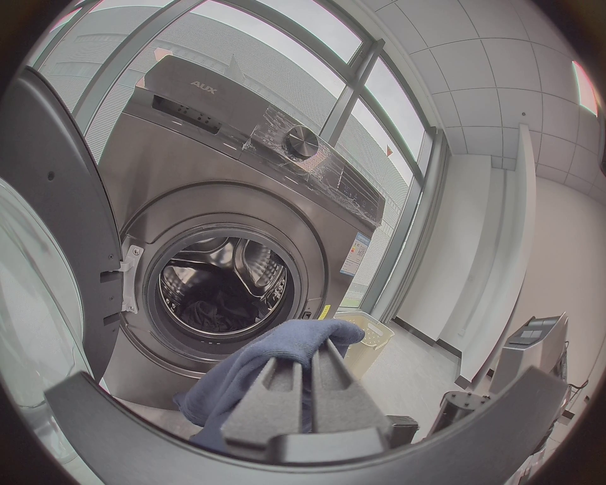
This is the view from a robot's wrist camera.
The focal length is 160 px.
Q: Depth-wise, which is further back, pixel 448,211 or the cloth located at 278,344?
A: Pixel 448,211.
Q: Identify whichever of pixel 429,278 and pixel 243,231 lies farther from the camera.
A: Pixel 429,278.
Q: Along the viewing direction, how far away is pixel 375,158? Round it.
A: ~141 centimeters.
